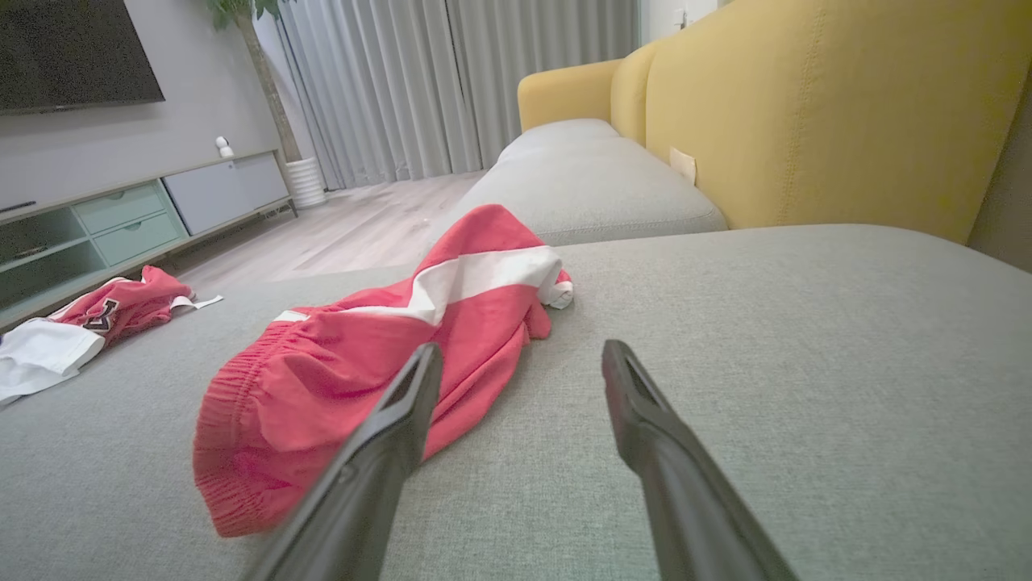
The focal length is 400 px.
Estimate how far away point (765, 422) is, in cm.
21.0
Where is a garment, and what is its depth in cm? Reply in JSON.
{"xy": [292, 396], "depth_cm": 17.2}
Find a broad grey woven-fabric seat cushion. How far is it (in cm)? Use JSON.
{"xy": [829, 340], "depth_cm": 25.6}
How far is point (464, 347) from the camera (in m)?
0.25
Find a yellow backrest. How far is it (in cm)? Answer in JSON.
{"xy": [833, 102], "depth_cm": 49.2}
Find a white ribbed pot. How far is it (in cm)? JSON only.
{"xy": [302, 170], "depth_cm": 318.6}
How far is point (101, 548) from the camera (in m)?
0.21
